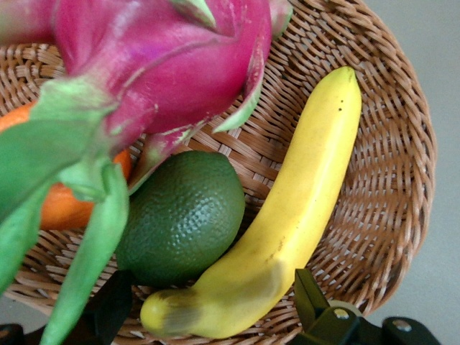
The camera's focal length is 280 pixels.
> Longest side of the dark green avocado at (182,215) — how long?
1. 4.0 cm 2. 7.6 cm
2
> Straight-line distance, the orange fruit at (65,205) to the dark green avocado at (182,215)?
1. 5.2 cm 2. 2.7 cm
1
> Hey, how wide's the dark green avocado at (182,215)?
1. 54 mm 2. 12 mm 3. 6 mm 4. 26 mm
1
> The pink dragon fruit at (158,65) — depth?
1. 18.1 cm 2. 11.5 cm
2
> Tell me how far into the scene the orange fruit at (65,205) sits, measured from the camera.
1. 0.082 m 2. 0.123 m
2
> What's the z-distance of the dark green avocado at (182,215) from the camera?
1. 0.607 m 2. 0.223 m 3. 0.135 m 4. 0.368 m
3
